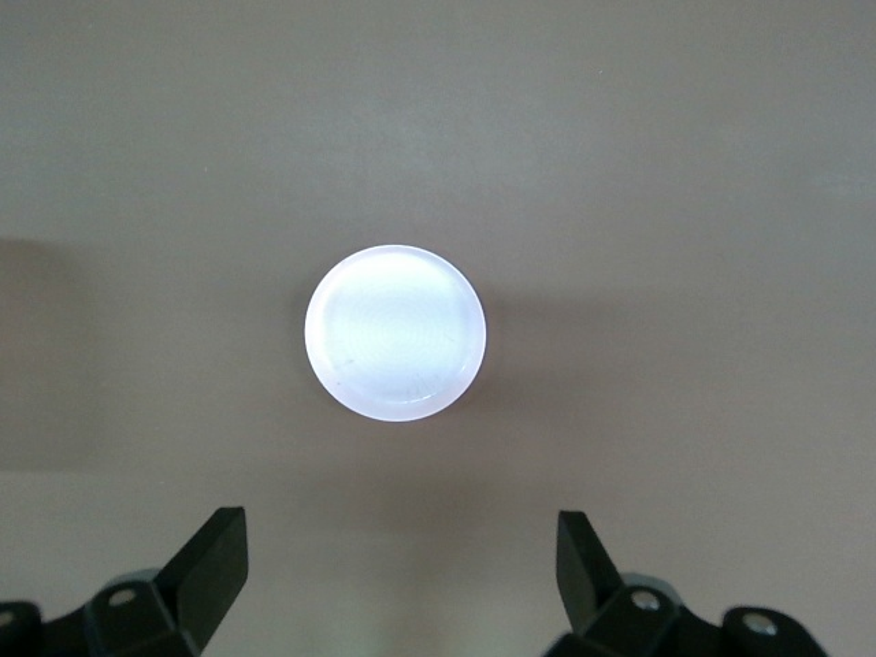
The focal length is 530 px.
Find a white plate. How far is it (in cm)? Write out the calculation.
Location: (393, 325)
Edge pixels: (305, 333), (485, 333)
Apparent span = 485 - 305 = 180 px
True span ≈ 18.5 cm
Distance from the camera = focal length · true span / apparent span = 530 · 18.5 / 180 = 54.5 cm
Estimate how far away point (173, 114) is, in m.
0.517
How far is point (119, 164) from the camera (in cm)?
52.6
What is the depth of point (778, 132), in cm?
52.0
